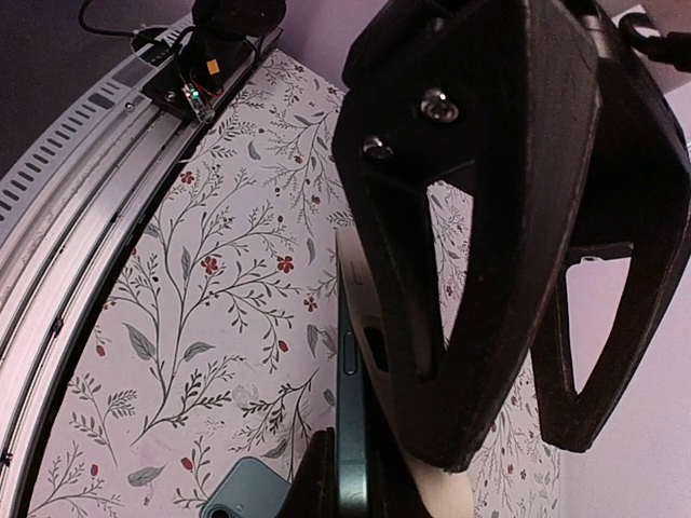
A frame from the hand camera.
[request] How far away does the spot at 236,104 sit from the point where this was shot in centimeters?
[reply] Looks like 41 centimeters.
[request] Need depth of the spot at 266,244 from the camera. Report lengths in centimeters.
[reply] It's 35 centimeters away.
[request] Please estimate how far the spot at 236,104 lies from the spot at 46,215. Report lengths in centimeters.
[reply] Roughly 26 centimeters in a straight line.
[request] Is the spot at 607,474 nearer to the camera than the spot at 197,391, or the other way round?
[reply] The spot at 197,391 is nearer.
[request] The spot at 46,215 vs the spot at 211,18, which is nearer the lens?
[reply] Pretty sure it's the spot at 46,215.
[request] The spot at 211,18 from the spot at 243,213, distance in centimeters?
[reply] It comes to 21 centimeters.
